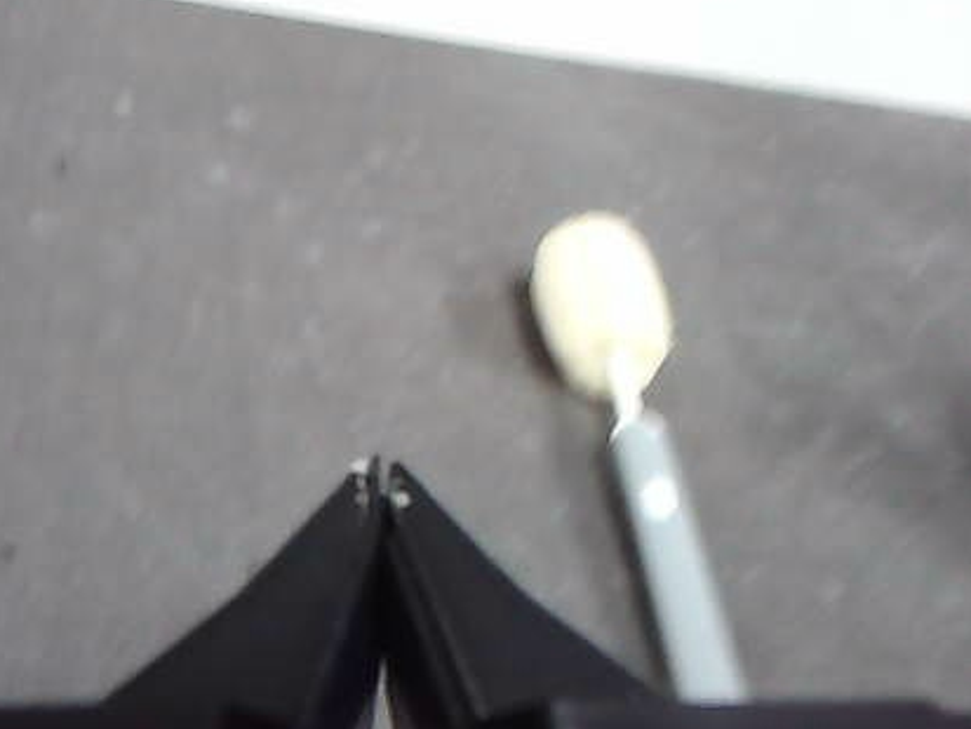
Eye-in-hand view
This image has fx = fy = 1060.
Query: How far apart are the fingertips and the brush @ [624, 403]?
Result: Approx. 311 mm.
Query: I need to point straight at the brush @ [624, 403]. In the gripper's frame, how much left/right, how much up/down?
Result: 95 mm right, then 119 mm down.
